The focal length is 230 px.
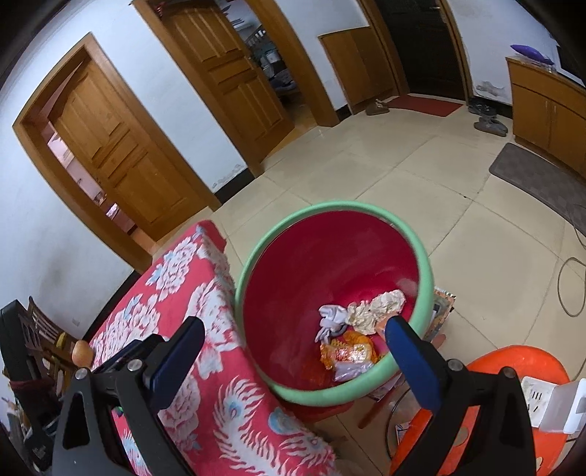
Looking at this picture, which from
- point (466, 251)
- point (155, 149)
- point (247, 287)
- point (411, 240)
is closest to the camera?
point (411, 240)

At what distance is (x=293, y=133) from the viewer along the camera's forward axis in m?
2.150

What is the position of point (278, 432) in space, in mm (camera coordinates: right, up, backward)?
(-12, -139, -134)

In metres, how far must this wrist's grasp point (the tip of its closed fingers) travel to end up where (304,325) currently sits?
0.292

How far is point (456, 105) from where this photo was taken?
1285 mm

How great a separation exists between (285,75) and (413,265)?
164.75 inches

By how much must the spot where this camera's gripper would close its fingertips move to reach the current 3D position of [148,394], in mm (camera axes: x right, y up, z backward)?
(-52, -13, 74)

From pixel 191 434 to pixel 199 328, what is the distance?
16.5 cm

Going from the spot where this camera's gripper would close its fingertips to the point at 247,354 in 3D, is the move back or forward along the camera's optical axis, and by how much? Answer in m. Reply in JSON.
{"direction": "forward", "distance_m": 0.073}

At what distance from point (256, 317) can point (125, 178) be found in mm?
2038

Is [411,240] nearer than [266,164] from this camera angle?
Yes

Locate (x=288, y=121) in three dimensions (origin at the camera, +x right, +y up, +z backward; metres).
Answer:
(-0.067, 1.465, -2.170)

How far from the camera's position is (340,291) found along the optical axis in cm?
43.1

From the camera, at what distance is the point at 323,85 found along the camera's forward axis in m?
1.578

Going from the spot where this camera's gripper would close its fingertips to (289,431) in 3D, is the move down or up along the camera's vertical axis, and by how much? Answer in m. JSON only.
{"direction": "down", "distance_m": 0.104}

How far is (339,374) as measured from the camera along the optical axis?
13.55 inches

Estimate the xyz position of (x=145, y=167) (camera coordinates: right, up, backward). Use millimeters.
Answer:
(-1269, 740, -1506)

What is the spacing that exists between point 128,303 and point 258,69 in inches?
94.31

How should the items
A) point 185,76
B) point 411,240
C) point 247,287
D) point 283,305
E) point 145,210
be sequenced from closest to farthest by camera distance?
point 411,240 → point 247,287 → point 283,305 → point 185,76 → point 145,210

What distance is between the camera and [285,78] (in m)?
2.970

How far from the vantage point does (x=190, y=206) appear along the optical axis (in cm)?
185.2

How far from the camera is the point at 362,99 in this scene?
69.99 inches

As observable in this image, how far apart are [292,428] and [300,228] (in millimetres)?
252

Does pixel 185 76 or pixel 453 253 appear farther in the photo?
pixel 185 76

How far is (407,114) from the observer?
4.817 ft

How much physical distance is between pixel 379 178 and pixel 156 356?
4.095ft

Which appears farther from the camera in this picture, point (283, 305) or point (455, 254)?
point (455, 254)
